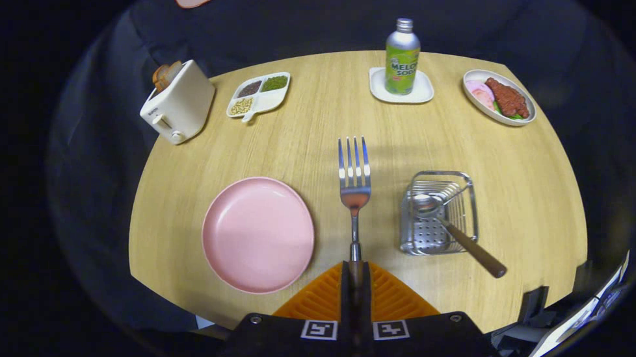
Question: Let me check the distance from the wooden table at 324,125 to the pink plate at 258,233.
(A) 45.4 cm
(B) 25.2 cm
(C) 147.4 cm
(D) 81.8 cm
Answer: (B)

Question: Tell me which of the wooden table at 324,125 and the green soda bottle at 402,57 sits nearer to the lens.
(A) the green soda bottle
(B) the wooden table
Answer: (A)

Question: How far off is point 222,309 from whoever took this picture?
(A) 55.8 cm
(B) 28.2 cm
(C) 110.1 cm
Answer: (B)

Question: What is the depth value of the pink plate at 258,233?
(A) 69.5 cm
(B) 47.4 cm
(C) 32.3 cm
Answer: (C)

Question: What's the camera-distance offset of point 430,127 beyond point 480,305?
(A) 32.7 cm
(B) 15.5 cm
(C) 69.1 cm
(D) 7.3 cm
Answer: (B)

